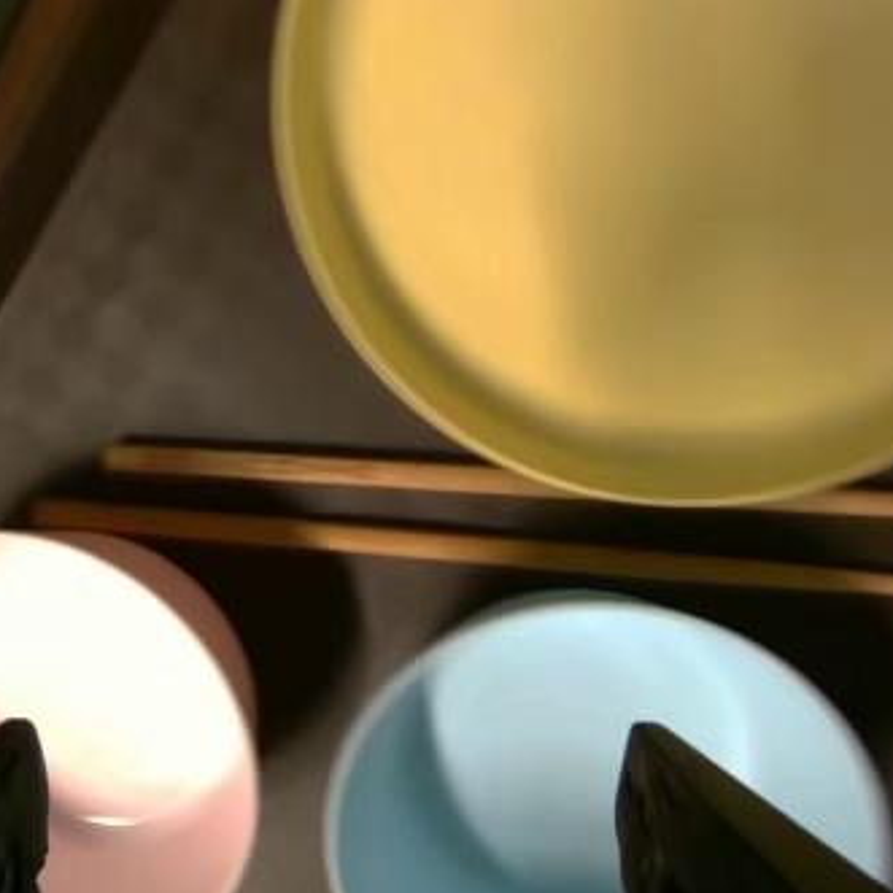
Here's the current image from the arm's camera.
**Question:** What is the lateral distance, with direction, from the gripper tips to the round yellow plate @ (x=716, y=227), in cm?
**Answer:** right 9.4

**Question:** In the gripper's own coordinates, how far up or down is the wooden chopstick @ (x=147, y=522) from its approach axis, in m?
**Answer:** down 0.042

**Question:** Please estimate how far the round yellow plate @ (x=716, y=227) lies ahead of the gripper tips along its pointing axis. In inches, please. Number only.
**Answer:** 5.6

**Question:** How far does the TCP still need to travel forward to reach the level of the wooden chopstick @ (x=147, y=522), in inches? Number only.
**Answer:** 5.7

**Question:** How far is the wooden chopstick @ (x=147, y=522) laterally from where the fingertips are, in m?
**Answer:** left 0.050

